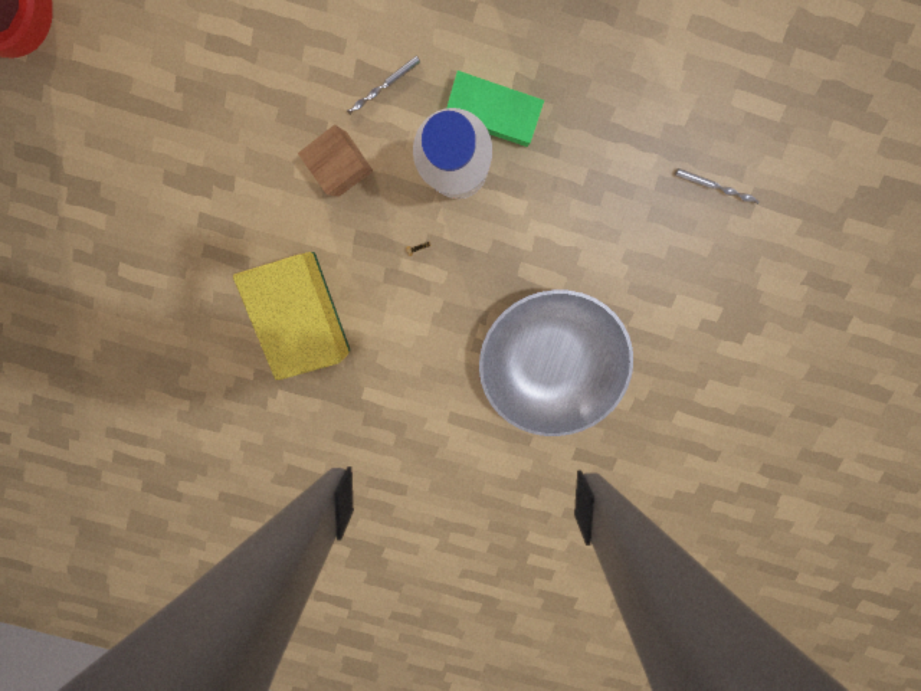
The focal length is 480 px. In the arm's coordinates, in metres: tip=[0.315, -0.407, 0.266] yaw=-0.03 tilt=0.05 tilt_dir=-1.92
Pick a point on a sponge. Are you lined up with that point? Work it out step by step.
Sponge: pixel (292, 315)
Going straight down, the gripper lands at: (471, 306)
Error right in the image: about -0.154 m
Error up in the image: about -0.004 m
Image right, in the arm's axes = (cos(yaw), sin(yaw)) = (cos(-0.03), sin(-0.03)) = (1.000, -0.030)
Image up, in the arm's axes = (-sin(yaw), cos(yaw)) = (0.030, 1.000)
Move = error right * image right + error up * image up = -0.154 * (1.000, -0.030) + (-0.004) * (0.030, 1.000) = (-0.154, 0.001) m
New position = tip + move = (0.315, -0.407) + (-0.154, 0.001) = (0.161, -0.406) m
Distance to move = sqrt((-0.154)^2 + 0.001^2) = 0.154 m
Lined up (within 0.02 m)? 0.154 >= 0.02, so no
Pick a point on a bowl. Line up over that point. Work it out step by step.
Bowl: pixel (556, 363)
Going straight down, the gripper lands at: (471, 306)
Error right in the image: about 0.081 m
Error up in the image: about -0.052 m
Image right, in the arm's axes = (cos(yaw), sin(yaw)) = (cos(-0.03), sin(-0.03)) = (1.000, -0.030)
Image up, in the arm's axes = (-sin(yaw), cos(yaw)) = (0.030, 1.000)
Move = error right * image right + error up * image up = 0.081 * (1.000, -0.030) + (-0.052) * (0.030, 1.000) = (0.079, -0.054) m
New position = tip + move = (0.315, -0.407) + (0.079, -0.054) = (0.394, -0.461) m
Distance to move = sqrt(0.079^2 + (-0.054)^2) = 0.096 m
Lined up already (within 0.02 m)? 0.096 >= 0.02, so no
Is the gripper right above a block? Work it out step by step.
Block: pixel (497, 107)
Going straight down, the gripper lands at: (471, 306)
Error right in the image: about 0.018 m
Error up in the image: about 0.166 m
Image right, in the arm's axes = (cos(yaw), sin(yaw)) = (cos(-0.03), sin(-0.03)) = (1.000, -0.030)
Image up, in the arm's axes = (-sin(yaw), cos(yaw)) = (0.030, 1.000)
Move = error right * image right + error up * image up = 0.018 * (1.000, -0.030) + 0.166 * (0.030, 1.000) = (0.023, 0.165) m
New position = tip + move = (0.315, -0.407) + (0.023, 0.165) = (0.338, -0.242) m
Distance to move = sqrt(0.023^2 + 0.165^2) = 0.167 m
Lined up (within 0.02 m)? 0.167 >= 0.02, so no
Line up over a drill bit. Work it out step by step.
Drill bit: pixel (386, 82)
Going straight down, the gripper lands at: (471, 306)
Error right in the image: about -0.073 m
Error up in the image: about 0.187 m
Image right, in the arm's axes = (cos(yaw), sin(yaw)) = (cos(-0.03), sin(-0.03)) = (1.000, -0.030)
Image up, in the arm's axes = (-sin(yaw), cos(yaw)) = (0.030, 1.000)
Move = error right * image right + error up * image up = -0.073 * (1.000, -0.030) + 0.187 * (0.030, 1.000) = (-0.067, 0.189) m
New position = tip + move = (0.315, -0.407) + (-0.067, 0.189) = (0.248, -0.218) m
Distance to move = sqrt((-0.067)^2 + 0.189^2) = 0.201 m
Lined up already (within 0.02 m)? 0.201 >= 0.02, so no
